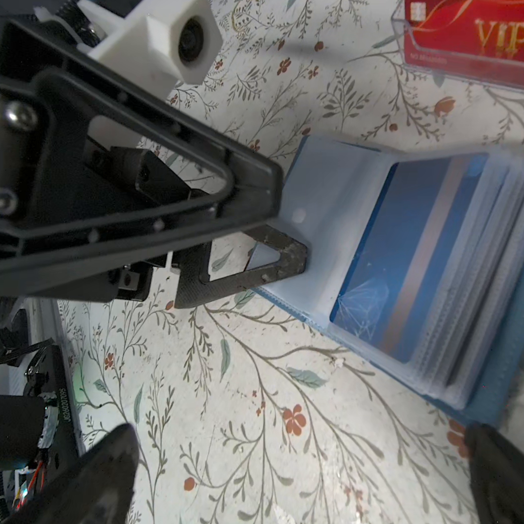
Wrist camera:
Q1. Does the red VIP card at pixel (479,7) fall inside the left half of the frame?
A1. no

Q2. Rotating the picture 90 degrees counterclockwise, which would sit farther left, the red VIP card at pixel (479,7) or the blue VIP card at pixel (419,215)?
A2. the red VIP card

